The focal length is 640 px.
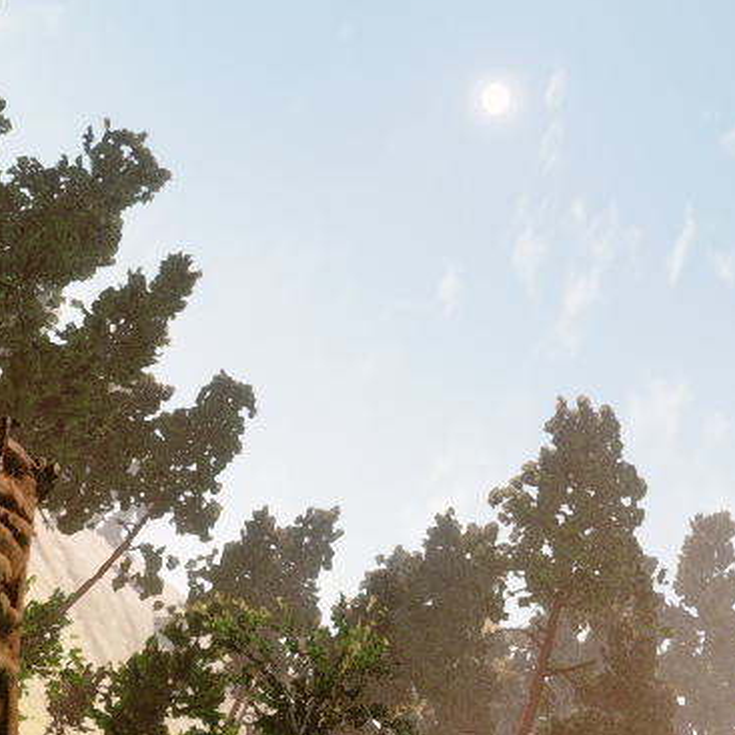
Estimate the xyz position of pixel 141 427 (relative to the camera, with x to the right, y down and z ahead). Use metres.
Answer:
(-17.82, 4.75, 57.18)

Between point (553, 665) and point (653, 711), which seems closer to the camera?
point (653, 711)

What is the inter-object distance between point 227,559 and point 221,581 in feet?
10.6

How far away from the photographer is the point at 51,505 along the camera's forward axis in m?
50.6

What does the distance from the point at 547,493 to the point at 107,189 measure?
2068 inches

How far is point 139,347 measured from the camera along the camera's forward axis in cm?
5335

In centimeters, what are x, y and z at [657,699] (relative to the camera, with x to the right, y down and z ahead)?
(2965, 3346, 6215)

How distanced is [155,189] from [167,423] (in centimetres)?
2419

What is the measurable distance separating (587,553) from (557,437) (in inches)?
606

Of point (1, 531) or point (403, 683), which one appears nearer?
point (1, 531)

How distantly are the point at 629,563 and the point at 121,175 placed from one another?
59737mm

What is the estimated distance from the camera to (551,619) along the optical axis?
6183cm

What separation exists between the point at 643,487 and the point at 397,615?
31.1 meters

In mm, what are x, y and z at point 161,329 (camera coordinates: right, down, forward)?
(-16293, -3347, 56717)

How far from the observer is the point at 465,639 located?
214 feet

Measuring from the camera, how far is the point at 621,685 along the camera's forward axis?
182 feet

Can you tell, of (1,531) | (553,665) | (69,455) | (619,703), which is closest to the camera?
(1,531)

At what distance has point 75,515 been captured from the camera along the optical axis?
52.9 m

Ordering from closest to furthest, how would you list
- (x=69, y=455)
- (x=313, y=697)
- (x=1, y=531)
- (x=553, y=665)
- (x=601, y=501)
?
(x=1, y=531) < (x=313, y=697) < (x=69, y=455) < (x=553, y=665) < (x=601, y=501)

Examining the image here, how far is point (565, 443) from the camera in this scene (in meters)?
70.8

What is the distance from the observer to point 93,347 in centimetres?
5019

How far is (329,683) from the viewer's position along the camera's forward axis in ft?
103

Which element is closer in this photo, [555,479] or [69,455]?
[69,455]
